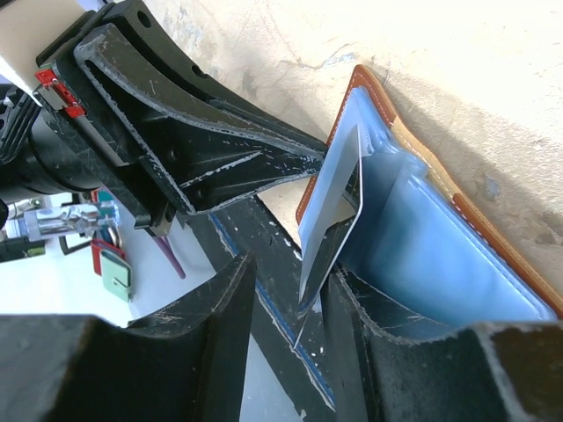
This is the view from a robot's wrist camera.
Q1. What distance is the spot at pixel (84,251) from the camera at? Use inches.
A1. 104.0 in

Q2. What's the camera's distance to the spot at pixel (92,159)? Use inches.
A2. 6.1 in

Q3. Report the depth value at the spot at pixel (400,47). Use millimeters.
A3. 152 mm

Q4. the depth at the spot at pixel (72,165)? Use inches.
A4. 6.9 in

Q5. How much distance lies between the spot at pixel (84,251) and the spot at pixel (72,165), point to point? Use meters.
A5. 2.882 m

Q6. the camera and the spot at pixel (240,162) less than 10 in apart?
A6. yes

